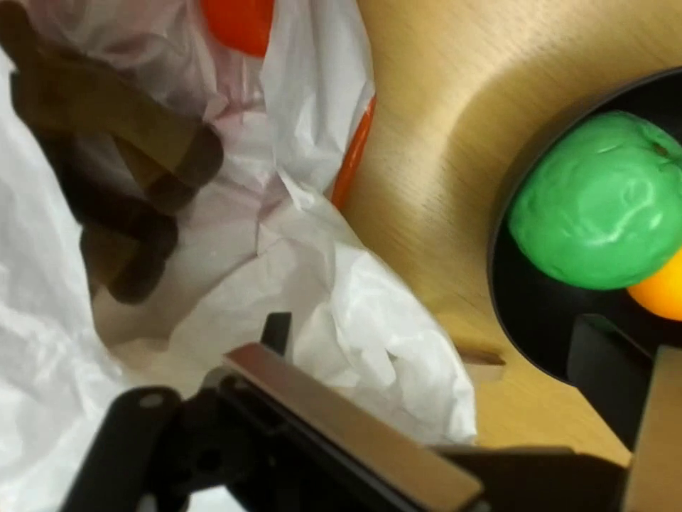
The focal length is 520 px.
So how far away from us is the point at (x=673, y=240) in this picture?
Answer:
22 cm
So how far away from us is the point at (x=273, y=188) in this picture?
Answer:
30 cm
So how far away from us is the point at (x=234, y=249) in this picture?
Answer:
32 cm
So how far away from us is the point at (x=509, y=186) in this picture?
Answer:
25 cm
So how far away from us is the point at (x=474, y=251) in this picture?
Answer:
32 cm
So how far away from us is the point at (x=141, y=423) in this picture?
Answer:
10 cm
